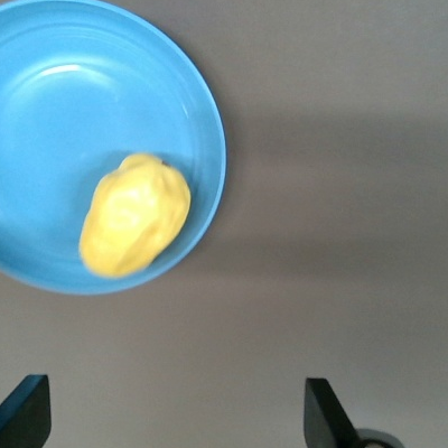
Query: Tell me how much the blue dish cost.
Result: I can't tell the dish's price from a photo.
Query: What left-right shift would put the TCP in line with the yellow potato located at (134, 214)? In meters, please. A rough figure will do. Tell me briefly.
Result: Best guess: 0.04 meters left.
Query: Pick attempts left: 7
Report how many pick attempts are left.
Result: 7 pick attempts
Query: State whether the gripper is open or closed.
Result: Open
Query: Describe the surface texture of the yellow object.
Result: Smooth, slightly lumpy and shiny
Query: Should the gripper go up or down in the onboard camera view so it's aimed squarely at the yellow potato located at (134, 214)? Answer in a sentence.
Result: It has to go up to point at the yellow potato located at (134, 214).
Query: Find the gripper displacement, left-right and up-down in the camera view, that aligns it with the light-blue plate located at (18, 127). In meters, please. A rough figure will do. Answer in a sentence.
Result: Slide 0.12 meters left and 0.11 meters up.
